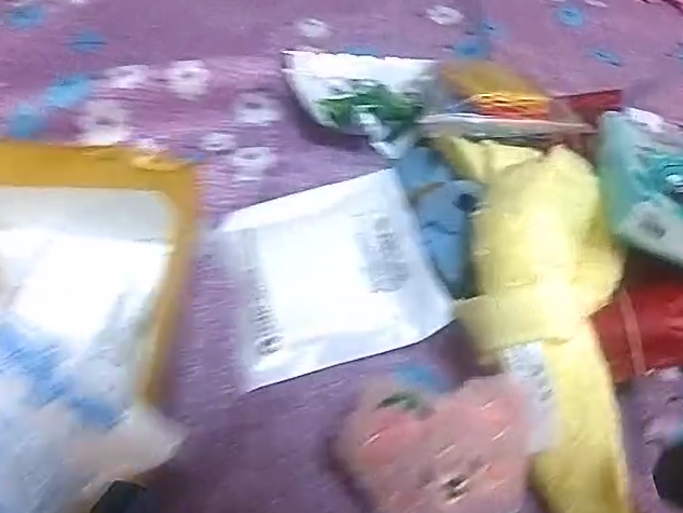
**Question:** To shove the yellow cloth @ (558, 295) toward the middle of the image, which side of it do you press on, left or right?
A. left B. right
**Answer:** B. right

**Question:** A tight bounding box around the white paper packet @ (327, 284) must grow to also include the pink plush bear @ (438, 460). Which side edge has to be pushed outward, the left or right one?
A. right B. left
**Answer:** A. right

**Question:** If you listed the objects in the order a Hebrew reader scans a line, which comes last, the pink plush bear @ (438, 460) or the white paper packet @ (327, 284)?
A. the pink plush bear B. the white paper packet
**Answer:** B. the white paper packet

**Question:** If the photo is revealed on screen with a downward wipe, which of the white paper packet @ (327, 284) or the pink plush bear @ (438, 460) shows up first?
A. the pink plush bear B. the white paper packet
**Answer:** B. the white paper packet

